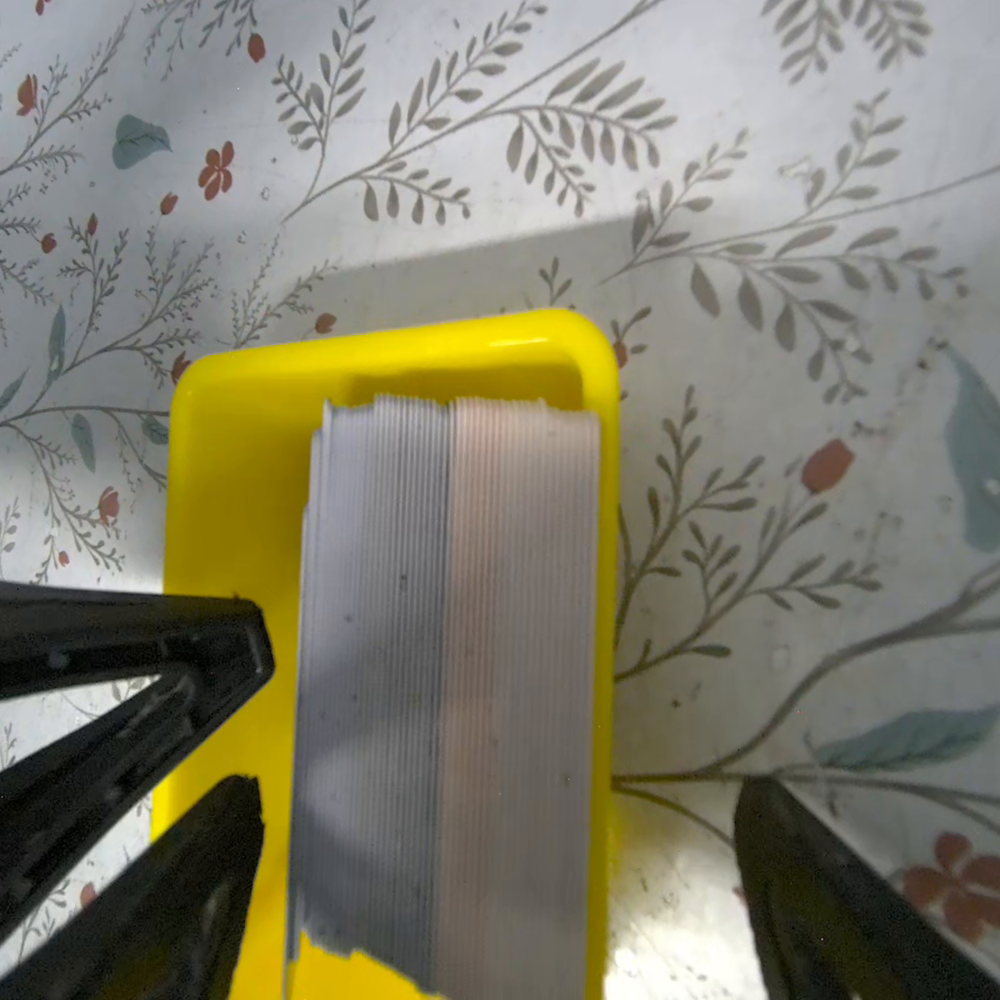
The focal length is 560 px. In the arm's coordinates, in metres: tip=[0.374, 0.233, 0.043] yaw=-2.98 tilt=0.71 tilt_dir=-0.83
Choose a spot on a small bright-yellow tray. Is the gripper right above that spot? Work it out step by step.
Small bright-yellow tray: pixel (242, 442)
Going straight down, the gripper lands at: (495, 808)
Gap right in the image ≈ -0.064 m
Gap up in the image ≈ 0.064 m
Image right, in the arm's axes = (cos(yaw), sin(yaw)) = (cos(-2.98), sin(-2.98)) = (-0.987, -0.161)
Image up, in the arm's axes = (-sin(yaw), cos(yaw)) = (0.161, -0.987)
Move = gap right · image right + gap up · image up = -0.064 · (-0.987, -0.161) + 0.064 · (0.161, -0.987) = (0.073, -0.053) m
Target = tip + move = (0.374, 0.233) + (0.073, -0.053) = (0.447, 0.180) m
Length of the move = √(0.073² + (-0.053)²) = 0.090 m
Lined up (within 0.02 m)? 0.090 ≥ 0.02, so no
